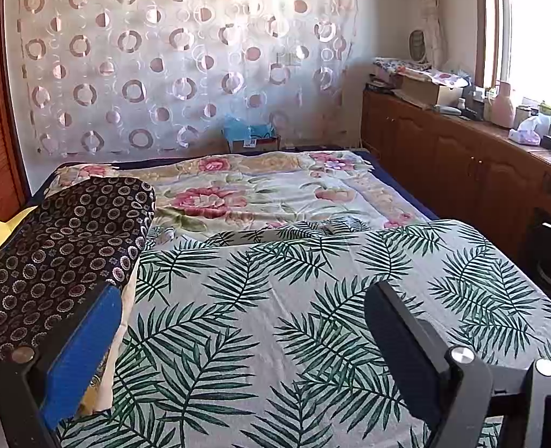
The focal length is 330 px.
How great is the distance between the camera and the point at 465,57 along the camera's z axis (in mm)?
1639

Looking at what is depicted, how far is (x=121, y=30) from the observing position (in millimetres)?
1568

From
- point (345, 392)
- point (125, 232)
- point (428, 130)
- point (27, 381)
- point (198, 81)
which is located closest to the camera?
point (27, 381)

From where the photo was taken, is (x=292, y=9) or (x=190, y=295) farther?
(x=292, y=9)

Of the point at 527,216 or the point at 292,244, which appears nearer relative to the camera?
the point at 292,244

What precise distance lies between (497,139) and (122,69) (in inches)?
81.38

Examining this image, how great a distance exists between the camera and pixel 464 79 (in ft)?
5.338

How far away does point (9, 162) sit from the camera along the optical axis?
92.4 centimetres

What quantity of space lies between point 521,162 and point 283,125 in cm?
150.1

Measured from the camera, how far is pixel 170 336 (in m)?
0.321

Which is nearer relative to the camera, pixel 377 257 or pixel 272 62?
pixel 377 257

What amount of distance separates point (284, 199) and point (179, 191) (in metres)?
0.384

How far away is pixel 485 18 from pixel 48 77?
8.843 feet

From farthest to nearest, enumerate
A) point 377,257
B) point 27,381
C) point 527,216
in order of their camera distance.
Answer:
point 527,216 → point 377,257 → point 27,381

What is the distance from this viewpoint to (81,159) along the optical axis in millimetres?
1876

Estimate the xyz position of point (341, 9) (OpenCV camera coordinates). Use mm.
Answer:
(479, -1402, 1843)

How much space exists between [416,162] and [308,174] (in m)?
0.841

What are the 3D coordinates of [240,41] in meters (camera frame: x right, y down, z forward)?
(-0.195, -1.120, 1.811)

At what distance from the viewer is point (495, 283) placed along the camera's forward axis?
0.391 meters

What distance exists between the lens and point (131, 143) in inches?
75.95

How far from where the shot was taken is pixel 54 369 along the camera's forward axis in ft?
0.212

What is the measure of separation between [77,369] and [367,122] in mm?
2380

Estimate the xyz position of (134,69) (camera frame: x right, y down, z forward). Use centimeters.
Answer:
(-84.1, -92.9, 171.0)
